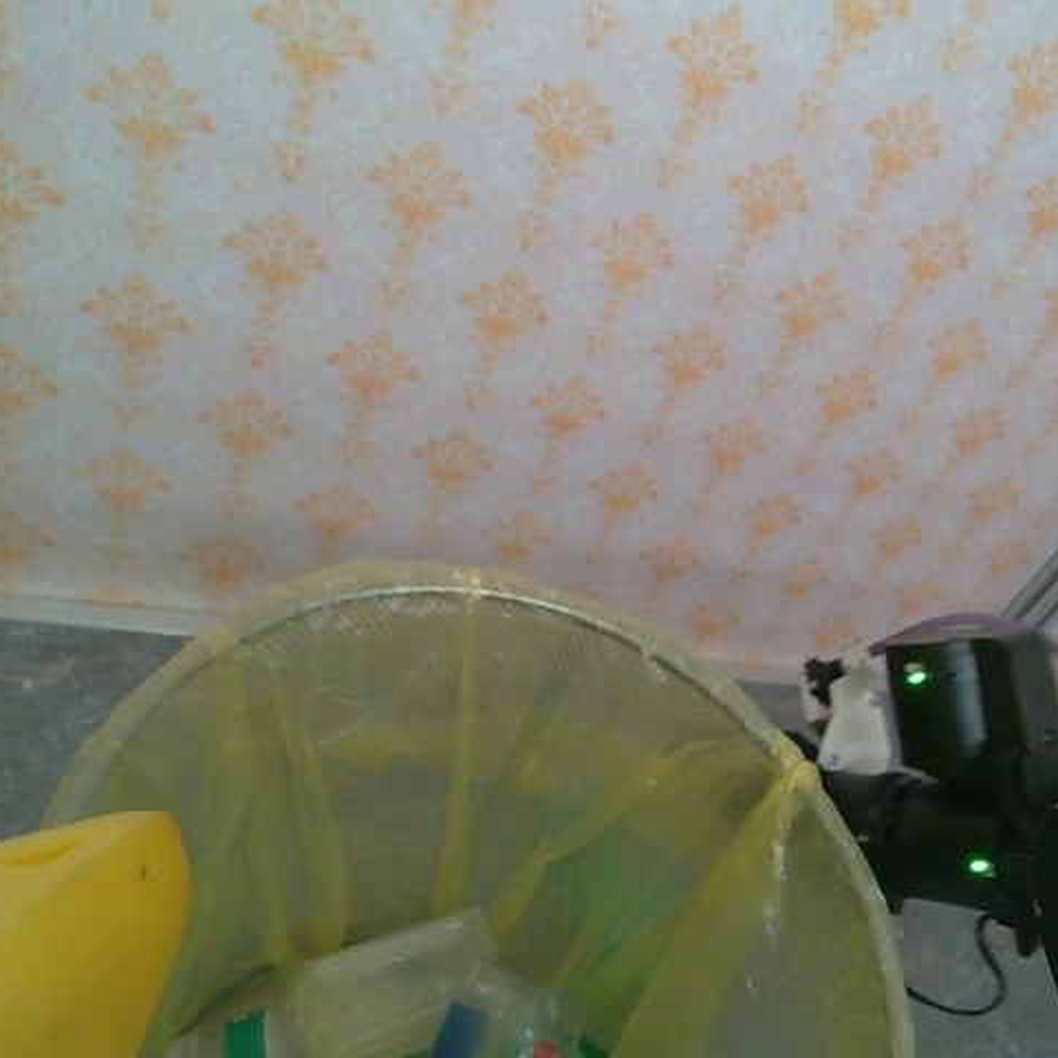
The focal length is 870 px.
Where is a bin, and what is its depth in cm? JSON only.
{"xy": [395, 748], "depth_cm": 38.2}
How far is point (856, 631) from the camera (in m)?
0.890
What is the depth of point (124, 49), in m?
0.433
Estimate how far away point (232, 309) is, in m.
0.531
